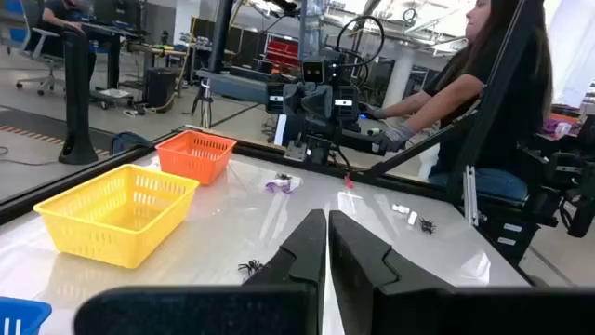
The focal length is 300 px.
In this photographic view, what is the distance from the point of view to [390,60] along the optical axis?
3.530 metres

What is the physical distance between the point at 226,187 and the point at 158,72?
432.3 centimetres

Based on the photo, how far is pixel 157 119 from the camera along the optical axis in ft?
13.036

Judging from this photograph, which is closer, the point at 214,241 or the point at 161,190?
the point at 214,241

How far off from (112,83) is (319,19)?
404.5cm

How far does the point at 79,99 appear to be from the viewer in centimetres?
234.3

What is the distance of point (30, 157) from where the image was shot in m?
2.413

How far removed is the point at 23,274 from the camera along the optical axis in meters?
0.287

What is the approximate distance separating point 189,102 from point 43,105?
77.97 inches

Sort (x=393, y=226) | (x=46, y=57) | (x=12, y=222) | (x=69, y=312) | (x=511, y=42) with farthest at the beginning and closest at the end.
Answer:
(x=46, y=57) → (x=511, y=42) → (x=393, y=226) → (x=12, y=222) → (x=69, y=312)

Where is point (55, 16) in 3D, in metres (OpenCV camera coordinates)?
(-2.620, -1.651, 3.192)

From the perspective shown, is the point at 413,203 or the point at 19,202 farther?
the point at 413,203

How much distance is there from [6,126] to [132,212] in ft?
11.752

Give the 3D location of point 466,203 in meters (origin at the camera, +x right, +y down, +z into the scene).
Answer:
(0.379, 0.075, 0.684)

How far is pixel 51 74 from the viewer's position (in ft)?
13.711

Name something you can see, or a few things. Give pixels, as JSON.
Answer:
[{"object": "person", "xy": [457, 94]}]

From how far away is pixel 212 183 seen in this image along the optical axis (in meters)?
0.558

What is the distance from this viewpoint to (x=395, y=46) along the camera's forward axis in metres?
3.479
